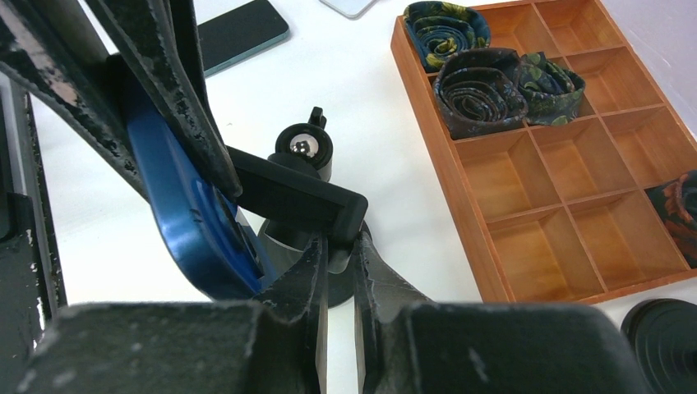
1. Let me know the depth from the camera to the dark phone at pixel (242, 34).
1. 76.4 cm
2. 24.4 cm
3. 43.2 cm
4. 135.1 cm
3.
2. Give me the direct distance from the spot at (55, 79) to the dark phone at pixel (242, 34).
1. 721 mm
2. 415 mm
2.
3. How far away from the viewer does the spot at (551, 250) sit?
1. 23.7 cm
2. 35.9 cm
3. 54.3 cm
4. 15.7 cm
2.
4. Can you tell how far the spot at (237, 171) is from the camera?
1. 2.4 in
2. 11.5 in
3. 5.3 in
3.
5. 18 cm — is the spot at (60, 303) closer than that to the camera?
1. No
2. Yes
1.
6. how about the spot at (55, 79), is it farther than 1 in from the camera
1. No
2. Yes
2.
